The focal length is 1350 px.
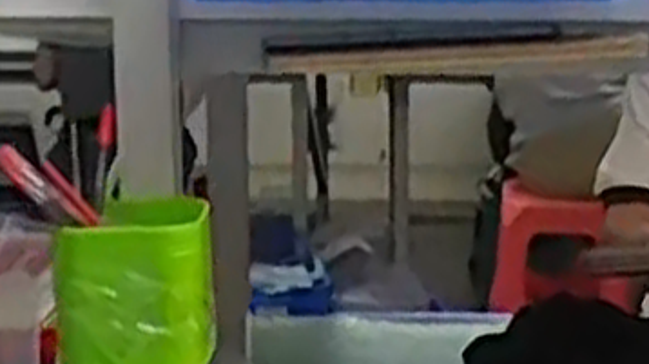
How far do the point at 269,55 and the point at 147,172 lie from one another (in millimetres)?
92

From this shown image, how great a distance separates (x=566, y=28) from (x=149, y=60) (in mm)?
218

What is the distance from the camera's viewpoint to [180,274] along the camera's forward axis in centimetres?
66.3

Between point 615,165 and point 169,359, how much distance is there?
1119 mm

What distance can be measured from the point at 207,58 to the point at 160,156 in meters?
0.07

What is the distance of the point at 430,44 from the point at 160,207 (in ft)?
0.55

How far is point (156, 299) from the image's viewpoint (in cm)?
66.4

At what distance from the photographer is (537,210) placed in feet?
9.59

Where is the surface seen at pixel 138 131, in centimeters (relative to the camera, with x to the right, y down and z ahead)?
(-9.8, -2.7, 71.4)

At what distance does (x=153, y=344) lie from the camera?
66.9cm

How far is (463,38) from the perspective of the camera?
71.0 cm

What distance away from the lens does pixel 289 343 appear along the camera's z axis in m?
1.36

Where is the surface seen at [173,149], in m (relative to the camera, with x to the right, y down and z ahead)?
(-0.080, -0.017, 0.716)

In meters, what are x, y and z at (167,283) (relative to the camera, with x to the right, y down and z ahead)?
(-0.076, 0.049, 0.661)

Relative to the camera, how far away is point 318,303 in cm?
296.9

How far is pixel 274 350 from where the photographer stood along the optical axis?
1364 millimetres

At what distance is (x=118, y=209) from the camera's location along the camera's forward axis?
723mm

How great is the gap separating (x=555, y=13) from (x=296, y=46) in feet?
0.46
